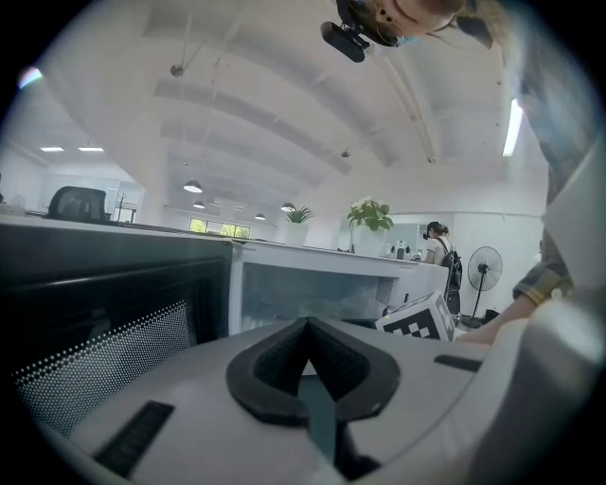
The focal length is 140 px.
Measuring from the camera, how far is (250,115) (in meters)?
2.384

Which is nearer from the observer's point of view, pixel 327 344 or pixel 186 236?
pixel 327 344

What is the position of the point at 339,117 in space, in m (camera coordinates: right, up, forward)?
(0.670, 2.431, 2.199)

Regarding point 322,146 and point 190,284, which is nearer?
point 190,284

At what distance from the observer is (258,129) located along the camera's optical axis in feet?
9.138

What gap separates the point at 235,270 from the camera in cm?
18.9

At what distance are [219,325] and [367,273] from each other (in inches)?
9.29

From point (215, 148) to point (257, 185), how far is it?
211.0 centimetres

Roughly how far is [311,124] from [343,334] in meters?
3.684

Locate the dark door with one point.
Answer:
[103,313]

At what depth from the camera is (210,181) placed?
4.580 meters

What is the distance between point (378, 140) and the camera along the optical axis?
8.458ft

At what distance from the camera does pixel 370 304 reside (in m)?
0.313

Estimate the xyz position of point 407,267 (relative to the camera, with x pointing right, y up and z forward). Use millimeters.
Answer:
(199, -47, 240)

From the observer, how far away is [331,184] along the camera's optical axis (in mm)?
4747

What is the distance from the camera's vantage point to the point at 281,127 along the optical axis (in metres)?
2.771

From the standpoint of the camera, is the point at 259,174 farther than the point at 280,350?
Yes

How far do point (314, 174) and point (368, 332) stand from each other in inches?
199.79
